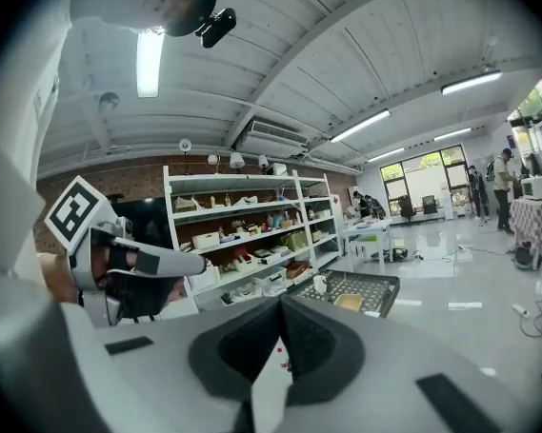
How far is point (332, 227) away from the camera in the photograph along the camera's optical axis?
3106 millimetres

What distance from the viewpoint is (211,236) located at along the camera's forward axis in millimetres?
1515

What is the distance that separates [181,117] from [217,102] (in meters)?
0.586

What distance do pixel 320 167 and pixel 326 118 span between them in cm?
177.2

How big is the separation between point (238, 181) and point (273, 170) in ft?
2.237

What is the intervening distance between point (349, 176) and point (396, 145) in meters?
2.327

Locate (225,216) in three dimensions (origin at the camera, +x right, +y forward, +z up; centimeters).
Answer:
(-74.5, 229.4, 0.4)

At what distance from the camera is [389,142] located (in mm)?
3171

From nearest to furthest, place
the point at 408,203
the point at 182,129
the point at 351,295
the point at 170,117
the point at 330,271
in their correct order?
the point at 351,295
the point at 330,271
the point at 170,117
the point at 182,129
the point at 408,203

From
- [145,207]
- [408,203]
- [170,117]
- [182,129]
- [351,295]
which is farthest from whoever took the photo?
[408,203]

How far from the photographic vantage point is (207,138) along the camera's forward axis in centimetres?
238.7

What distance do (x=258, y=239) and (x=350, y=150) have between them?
403.5cm

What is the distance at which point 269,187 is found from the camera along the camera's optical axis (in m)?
2.869

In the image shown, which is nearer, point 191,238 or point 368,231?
point 368,231

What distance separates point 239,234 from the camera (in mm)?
1948

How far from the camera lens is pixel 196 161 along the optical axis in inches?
87.16

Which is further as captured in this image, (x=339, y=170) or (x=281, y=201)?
(x=339, y=170)

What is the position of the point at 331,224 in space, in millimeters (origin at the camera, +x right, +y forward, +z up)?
(1394, 3115, -166)

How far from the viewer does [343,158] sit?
449.6 cm

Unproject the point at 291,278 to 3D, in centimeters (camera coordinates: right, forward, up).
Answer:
(33.3, 216.6, -99.6)

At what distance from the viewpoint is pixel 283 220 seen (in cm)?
229.7

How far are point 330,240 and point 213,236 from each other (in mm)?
2646

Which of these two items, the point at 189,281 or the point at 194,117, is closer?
the point at 189,281
